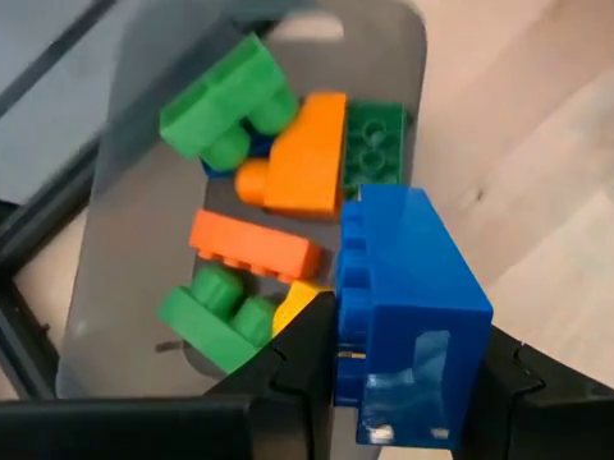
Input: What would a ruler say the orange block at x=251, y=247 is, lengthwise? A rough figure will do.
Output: 7 centimeters.
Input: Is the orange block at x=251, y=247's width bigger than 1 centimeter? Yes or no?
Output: yes
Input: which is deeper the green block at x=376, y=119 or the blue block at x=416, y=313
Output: The green block.
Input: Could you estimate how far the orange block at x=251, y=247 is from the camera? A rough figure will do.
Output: That's 21 centimeters.
